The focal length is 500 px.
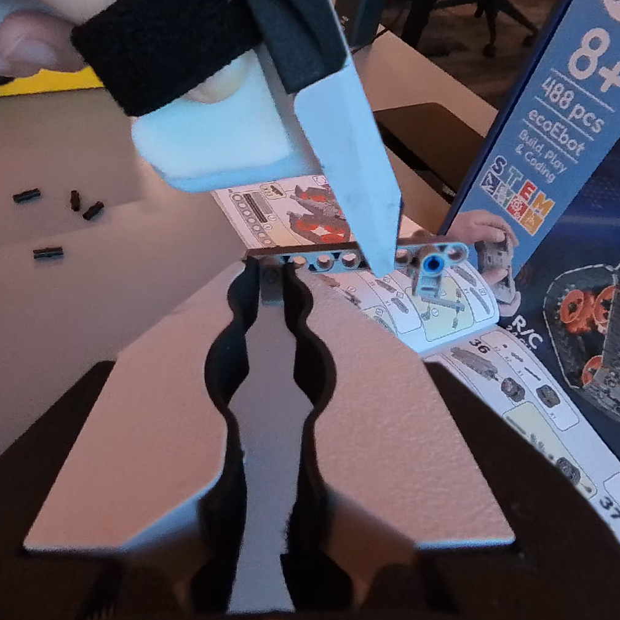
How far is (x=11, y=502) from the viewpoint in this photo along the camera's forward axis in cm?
6.7

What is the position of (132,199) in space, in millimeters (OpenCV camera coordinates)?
(-123, -76, 334)

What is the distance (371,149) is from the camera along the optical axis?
12.5cm

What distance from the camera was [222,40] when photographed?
4.14 inches

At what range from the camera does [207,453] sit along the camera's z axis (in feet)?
0.249

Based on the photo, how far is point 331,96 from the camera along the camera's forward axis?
111 mm

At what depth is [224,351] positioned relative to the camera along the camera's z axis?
99mm

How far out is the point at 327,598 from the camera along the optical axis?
0.679ft

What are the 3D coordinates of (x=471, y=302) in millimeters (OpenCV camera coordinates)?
(100, -4, 318)

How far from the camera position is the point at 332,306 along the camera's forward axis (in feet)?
0.369

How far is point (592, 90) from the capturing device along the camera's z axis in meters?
0.241
